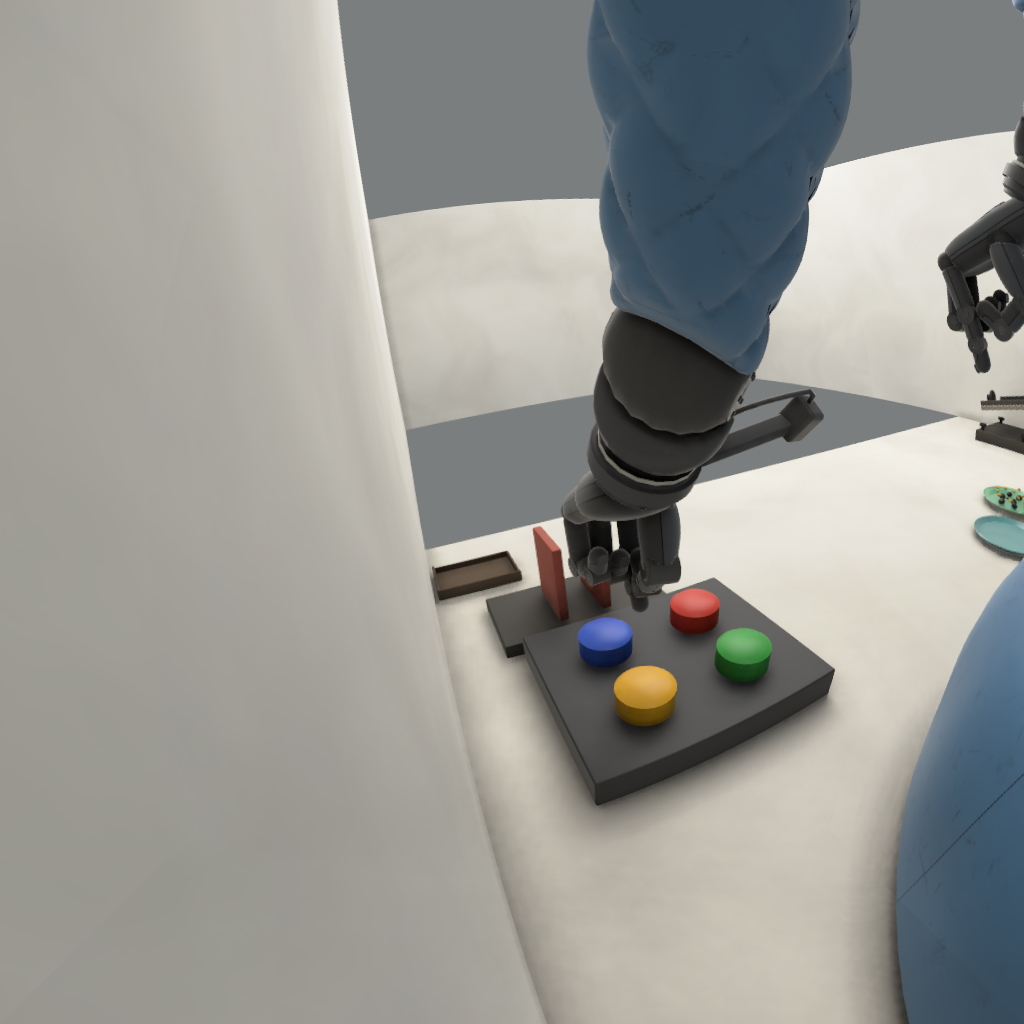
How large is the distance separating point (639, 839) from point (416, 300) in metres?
2.294

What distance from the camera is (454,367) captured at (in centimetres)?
225.6

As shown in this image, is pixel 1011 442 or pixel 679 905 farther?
pixel 1011 442

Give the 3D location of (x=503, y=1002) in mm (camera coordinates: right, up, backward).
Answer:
(-3, -150, -87)

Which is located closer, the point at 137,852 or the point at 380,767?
the point at 137,852

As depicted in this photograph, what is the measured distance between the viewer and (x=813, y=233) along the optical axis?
5.405 ft

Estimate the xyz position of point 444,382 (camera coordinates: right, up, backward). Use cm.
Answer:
(-33.8, 64.8, -226.8)

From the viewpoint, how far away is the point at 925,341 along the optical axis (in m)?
1.280

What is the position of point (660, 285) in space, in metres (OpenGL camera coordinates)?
(0.046, 0.070, -0.129)

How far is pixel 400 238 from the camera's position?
6.497 ft

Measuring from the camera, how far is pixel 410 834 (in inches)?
3.09

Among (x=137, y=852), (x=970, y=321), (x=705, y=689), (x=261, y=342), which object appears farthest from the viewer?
(x=705, y=689)

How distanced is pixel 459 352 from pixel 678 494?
217.7 centimetres

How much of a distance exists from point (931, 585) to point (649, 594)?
505 millimetres

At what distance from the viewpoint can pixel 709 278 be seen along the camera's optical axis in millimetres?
113

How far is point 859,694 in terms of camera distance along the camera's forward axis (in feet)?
1.168

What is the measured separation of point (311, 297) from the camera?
4.54 inches

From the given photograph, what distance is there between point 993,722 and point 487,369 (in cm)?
235.0

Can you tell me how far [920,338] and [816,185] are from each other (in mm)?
2078

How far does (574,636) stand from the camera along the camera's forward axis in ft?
1.645

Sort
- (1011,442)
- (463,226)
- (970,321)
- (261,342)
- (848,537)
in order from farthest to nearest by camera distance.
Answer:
(463,226), (1011,442), (848,537), (970,321), (261,342)

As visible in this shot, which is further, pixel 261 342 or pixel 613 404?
pixel 613 404

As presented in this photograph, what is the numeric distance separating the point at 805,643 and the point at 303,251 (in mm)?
567
